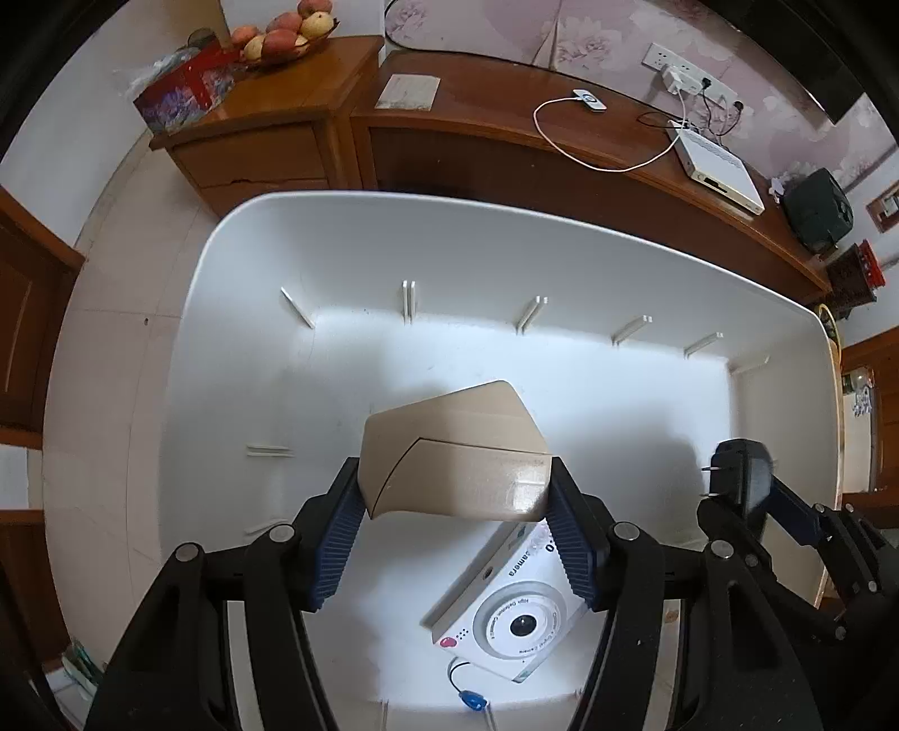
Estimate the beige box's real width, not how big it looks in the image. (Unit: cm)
approximately 3.9 centimetres
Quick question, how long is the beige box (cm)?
approximately 5.9 centimetres
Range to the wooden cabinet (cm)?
approximately 59.3 centimetres
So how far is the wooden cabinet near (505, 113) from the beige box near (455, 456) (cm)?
approximately 78.8 centimetres
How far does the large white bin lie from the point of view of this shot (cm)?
approximately 11.0 centimetres
